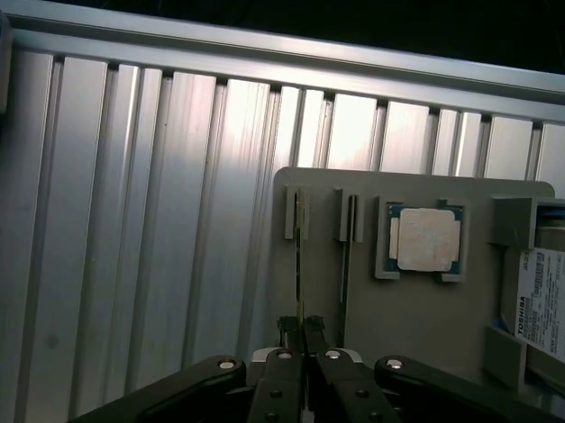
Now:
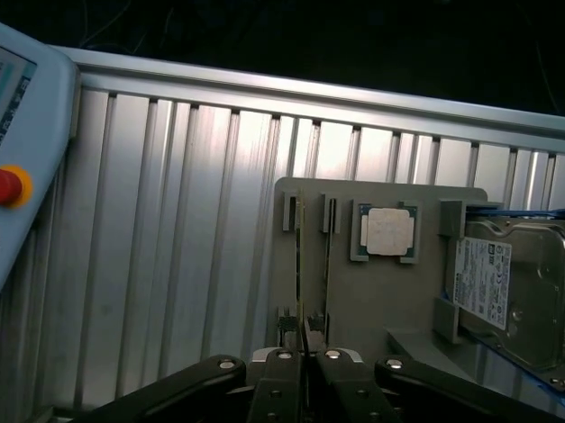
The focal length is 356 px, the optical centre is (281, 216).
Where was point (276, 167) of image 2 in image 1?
[275, 154]
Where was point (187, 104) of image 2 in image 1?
[158, 71]
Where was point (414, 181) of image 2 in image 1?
[458, 172]
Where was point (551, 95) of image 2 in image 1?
out of view
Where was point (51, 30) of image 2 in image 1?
hidden
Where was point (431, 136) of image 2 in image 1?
[479, 113]
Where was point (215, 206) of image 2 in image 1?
[196, 205]
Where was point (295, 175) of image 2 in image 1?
[300, 164]
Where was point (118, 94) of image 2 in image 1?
[66, 57]
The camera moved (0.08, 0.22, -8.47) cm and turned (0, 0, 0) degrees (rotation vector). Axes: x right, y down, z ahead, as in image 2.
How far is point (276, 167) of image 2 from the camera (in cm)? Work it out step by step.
Same point in image 1: (275, 154)
Lens distortion: small
With the camera's turn undone = (275, 154) rotated by (0, 0, 0) degrees = (275, 154)
Shift in y = 154 - 167 = -13 px
Pixels from centre = 154 - 216 = -62 px
Depth = (focal length * move down - pixels from centre * move ahead) / shift = (356 * 0.22 - (-62) * (-8.47)) / (-13) = (78.32 - 525.14) / (-13) = -446.82 / (-13) = 34.4 cm
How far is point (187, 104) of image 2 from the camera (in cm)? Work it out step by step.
Same point in image 1: (158, 71)
Lens distortion: small
With the camera's turn undone = (158, 71) rotated by (0, 0, 0) degrees = (158, 71)
Shift in y = 71 - 104 = -33 px
Pixels from centre = 71 - 216 = -145 px
Depth = (focal length * move down - pixels from centre * move ahead) / shift = (356 * 0.22 - (-145) * (-8.47)) / (-33) = (78.32 - 1228.15) / (-33) = -1149.83 / (-33) = 34.8 cm
